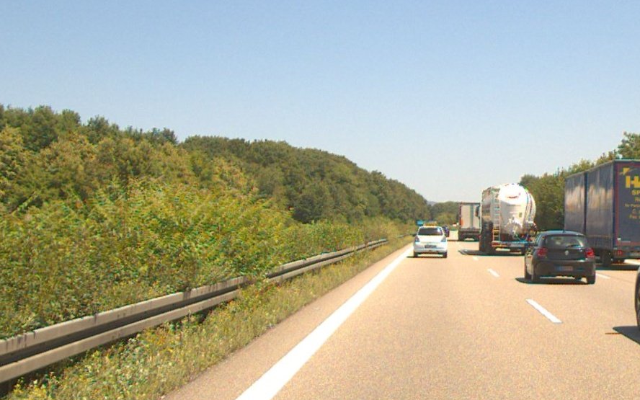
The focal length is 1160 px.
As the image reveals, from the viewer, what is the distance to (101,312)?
35.5ft

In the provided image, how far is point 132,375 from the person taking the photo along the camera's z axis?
9.93 metres

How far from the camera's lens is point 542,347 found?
14622mm

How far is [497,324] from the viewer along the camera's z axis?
59.7 ft

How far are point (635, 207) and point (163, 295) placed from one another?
31640 mm

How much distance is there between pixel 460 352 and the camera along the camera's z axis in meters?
14.0

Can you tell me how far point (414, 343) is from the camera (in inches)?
597

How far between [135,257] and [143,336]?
211cm

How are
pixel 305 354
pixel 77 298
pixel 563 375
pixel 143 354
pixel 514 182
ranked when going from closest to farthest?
pixel 77 298 < pixel 143 354 < pixel 563 375 < pixel 305 354 < pixel 514 182

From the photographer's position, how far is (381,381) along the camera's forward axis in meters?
11.5

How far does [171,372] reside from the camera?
36.2 ft

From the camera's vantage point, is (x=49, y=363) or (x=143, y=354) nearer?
(x=49, y=363)

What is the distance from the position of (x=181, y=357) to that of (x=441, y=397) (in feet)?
9.69

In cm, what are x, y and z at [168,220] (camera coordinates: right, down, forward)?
(-200, 26, 1585)

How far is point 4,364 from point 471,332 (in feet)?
31.2

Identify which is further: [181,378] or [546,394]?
[181,378]

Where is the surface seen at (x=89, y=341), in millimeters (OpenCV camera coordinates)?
(-1978, 1173, 10364)

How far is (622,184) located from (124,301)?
32.7 meters

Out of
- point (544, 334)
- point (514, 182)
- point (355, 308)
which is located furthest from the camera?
point (514, 182)

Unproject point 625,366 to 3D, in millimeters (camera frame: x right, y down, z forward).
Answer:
(3395, 1770, 12659)

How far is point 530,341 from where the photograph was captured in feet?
50.5

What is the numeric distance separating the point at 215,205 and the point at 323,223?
2090 centimetres

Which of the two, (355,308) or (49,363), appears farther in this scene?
(355,308)
